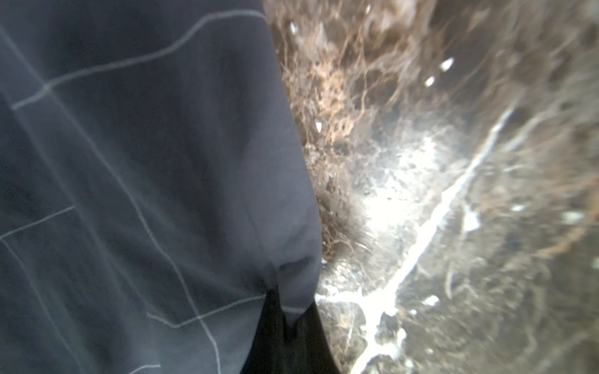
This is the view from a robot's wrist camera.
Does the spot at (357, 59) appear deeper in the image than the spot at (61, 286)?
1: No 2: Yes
1
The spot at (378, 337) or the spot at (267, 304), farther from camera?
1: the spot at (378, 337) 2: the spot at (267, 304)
1
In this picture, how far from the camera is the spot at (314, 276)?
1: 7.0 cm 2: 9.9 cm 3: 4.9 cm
2
